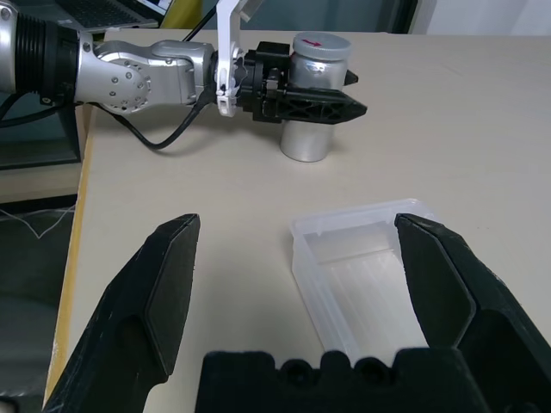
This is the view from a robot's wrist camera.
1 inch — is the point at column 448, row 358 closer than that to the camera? nope
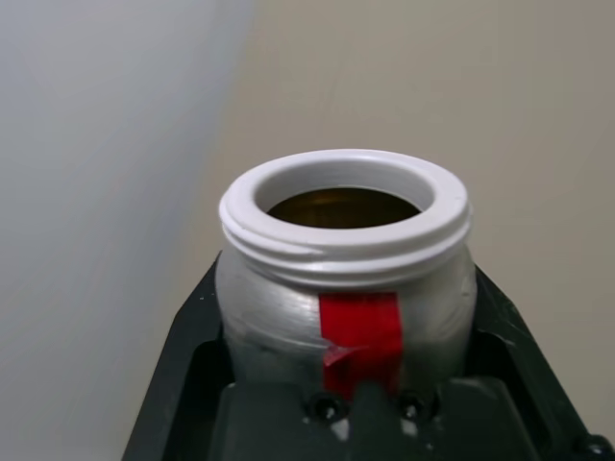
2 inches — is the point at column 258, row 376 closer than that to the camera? nope
